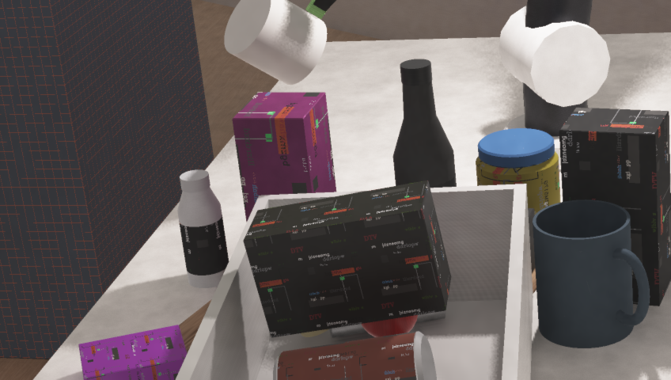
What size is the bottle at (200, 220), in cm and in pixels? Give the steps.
Real size ≈ 12.5 cm
Endpoints: (193, 170), (210, 287)
Apparent size = √((210 − 193)² + (287 − 170)²) = 118 px
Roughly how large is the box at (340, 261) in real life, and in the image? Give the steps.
Real size ≈ 16.5 cm
Endpoints: (254, 277), (443, 244)
Apparent size = √((443 − 254)² + (277 − 244)²) = 192 px
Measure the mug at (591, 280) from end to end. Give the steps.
Real size ≈ 13.9 cm
Endpoints: (587, 200), (596, 347)
Apparent size = √((596 − 587)² + (347 − 200)²) = 147 px
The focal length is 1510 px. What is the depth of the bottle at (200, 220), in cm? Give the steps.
Depth = focal length × real size / apparent size = 1510 × 12.5 / 118 = 160.0 cm
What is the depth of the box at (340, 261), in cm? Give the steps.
Depth = focal length × real size / apparent size = 1510 × 16.5 / 192 = 129.8 cm
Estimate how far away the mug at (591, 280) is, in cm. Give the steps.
Depth = focal length × real size / apparent size = 1510 × 13.9 / 147 = 142.8 cm
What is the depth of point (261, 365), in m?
1.402
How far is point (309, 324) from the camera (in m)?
1.294
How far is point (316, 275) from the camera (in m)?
1.275
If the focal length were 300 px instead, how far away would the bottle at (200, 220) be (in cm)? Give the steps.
Depth = focal length × real size / apparent size = 300 × 12.5 / 118 = 31.8 cm
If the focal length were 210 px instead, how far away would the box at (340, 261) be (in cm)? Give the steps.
Depth = focal length × real size / apparent size = 210 × 16.5 / 192 = 18.0 cm
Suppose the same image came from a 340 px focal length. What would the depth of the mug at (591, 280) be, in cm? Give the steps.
Depth = focal length × real size / apparent size = 340 × 13.9 / 147 = 32.1 cm
